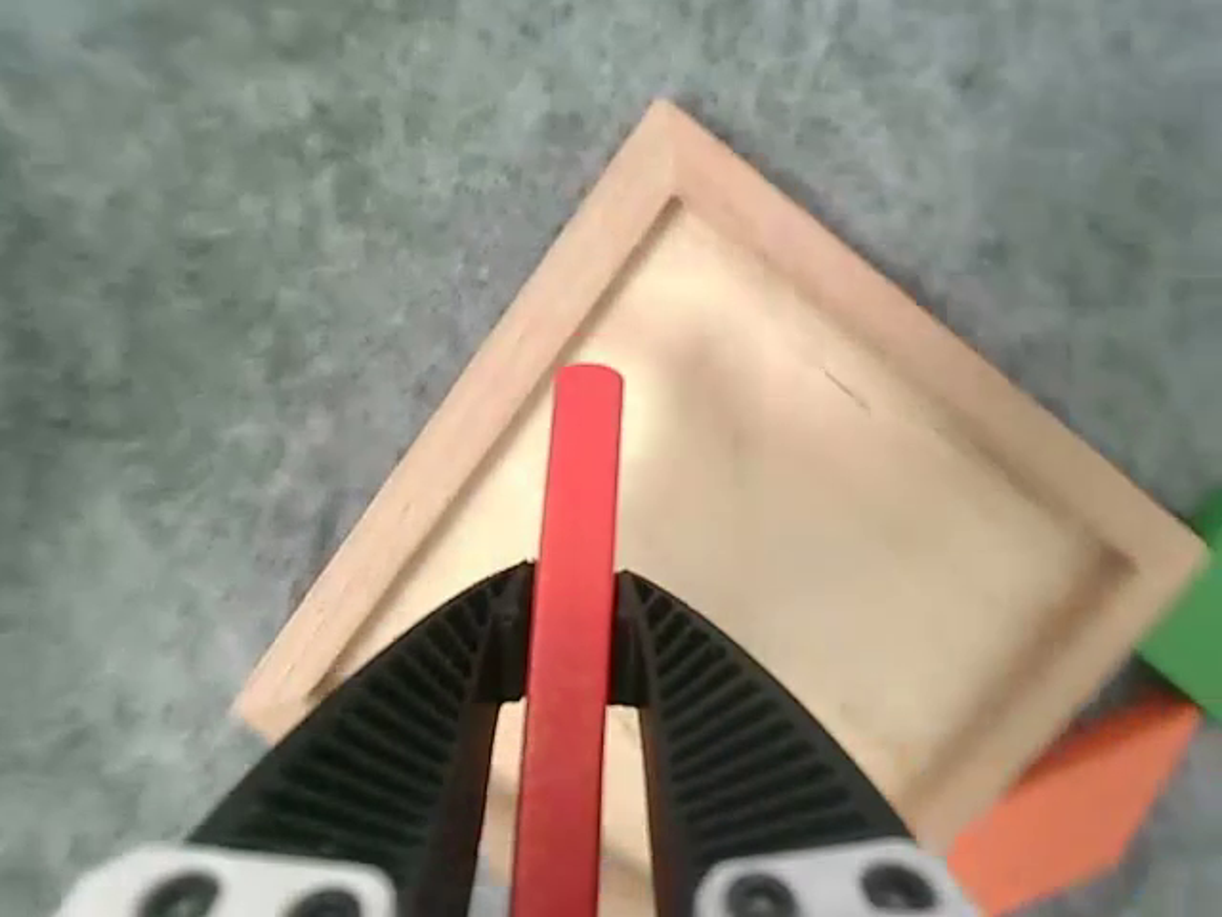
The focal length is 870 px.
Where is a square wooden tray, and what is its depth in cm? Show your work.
Pixel: (842, 486)
Endpoints: (445, 402), (987, 803)
Span in pixels = √((987 − 445)² + (803 − 402)²) = 674 px
Real span ≈ 12.6 cm
Distance from the camera = focal length × real span / span in pixels = 870 × 12.6 / 674 = 16.3 cm
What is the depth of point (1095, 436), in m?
0.161
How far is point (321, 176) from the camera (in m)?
0.143
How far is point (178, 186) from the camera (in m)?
0.142
